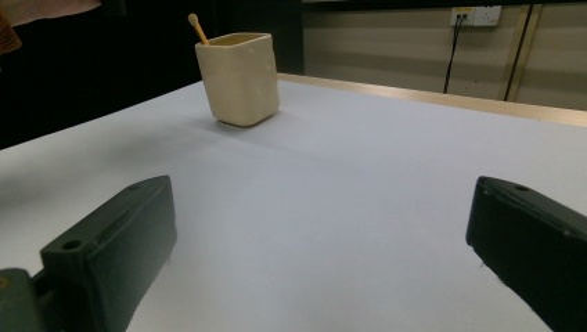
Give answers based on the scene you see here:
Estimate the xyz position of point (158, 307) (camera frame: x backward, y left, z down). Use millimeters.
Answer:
(-194, 87, 93)

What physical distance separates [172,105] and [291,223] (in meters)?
0.393

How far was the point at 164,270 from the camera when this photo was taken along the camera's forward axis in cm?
22.0

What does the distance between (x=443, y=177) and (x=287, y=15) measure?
3.846ft

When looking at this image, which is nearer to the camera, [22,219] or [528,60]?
[22,219]

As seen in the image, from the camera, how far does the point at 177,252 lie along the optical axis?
0.766 feet

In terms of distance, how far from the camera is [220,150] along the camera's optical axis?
0.372m

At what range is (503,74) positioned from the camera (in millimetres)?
1245

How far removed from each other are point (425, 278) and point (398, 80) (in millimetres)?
1470

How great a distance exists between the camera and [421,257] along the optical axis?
0.204 m

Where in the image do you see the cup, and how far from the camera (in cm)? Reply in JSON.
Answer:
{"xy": [238, 78], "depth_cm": 37.6}

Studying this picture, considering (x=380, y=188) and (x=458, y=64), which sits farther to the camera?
(x=458, y=64)

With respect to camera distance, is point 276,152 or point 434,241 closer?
point 434,241

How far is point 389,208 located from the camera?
0.250 metres

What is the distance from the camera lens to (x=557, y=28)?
109.5 cm

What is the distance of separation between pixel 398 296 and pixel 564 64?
4.680ft

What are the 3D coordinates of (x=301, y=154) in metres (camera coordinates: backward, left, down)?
(-0.341, -0.009, -0.012)

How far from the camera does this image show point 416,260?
202mm
